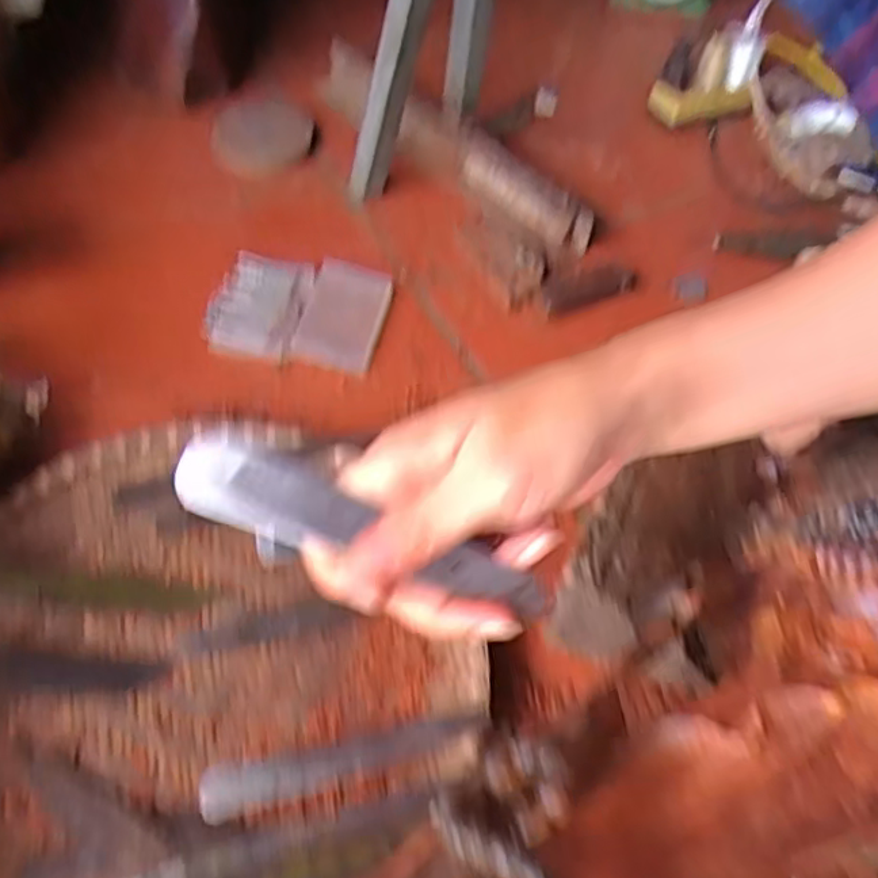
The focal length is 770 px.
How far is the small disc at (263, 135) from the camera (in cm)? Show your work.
Endpoints: (211, 133), (315, 133)
True size ≈ 10.3 cm
Apparent size = 315 − 211 = 104 px
Depth = focal length × true size ÷ apparent size = 770 × 10.3 ÷ 104 = 76.3 cm
